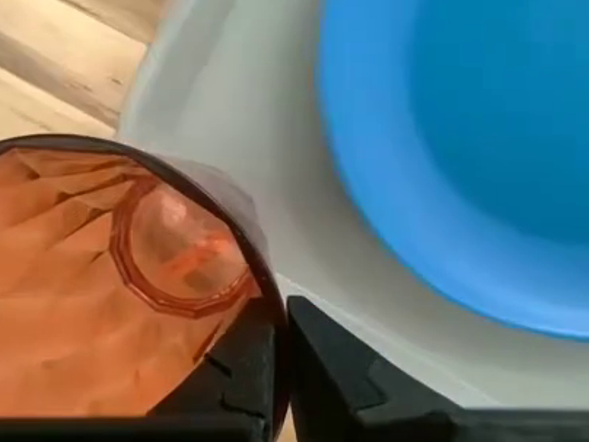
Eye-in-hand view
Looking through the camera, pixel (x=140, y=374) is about 12.3 centimeters away.
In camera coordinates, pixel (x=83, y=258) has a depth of 12.7 centimeters.
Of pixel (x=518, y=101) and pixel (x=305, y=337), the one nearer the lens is pixel (x=305, y=337).
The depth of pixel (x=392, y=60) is 21.8 centimeters.
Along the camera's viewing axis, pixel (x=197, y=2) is 20.6 centimeters out.
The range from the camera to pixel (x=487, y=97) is 22.7 centimeters.
